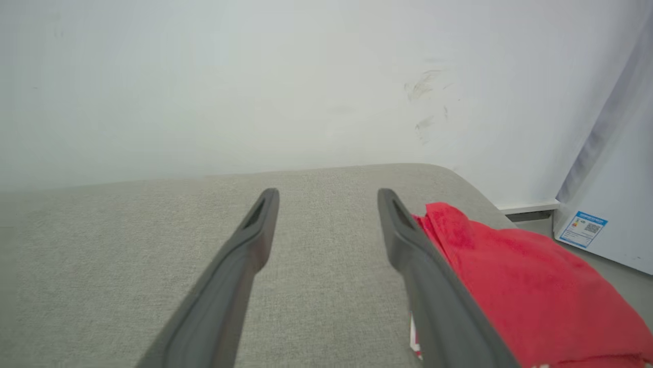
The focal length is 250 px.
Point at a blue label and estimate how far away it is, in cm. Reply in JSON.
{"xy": [582, 227], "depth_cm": 71.9}
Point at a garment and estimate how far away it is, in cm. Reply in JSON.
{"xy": [515, 286], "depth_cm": 21.0}
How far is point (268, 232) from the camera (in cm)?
9.0
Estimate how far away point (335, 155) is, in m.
0.635
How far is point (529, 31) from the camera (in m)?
0.523
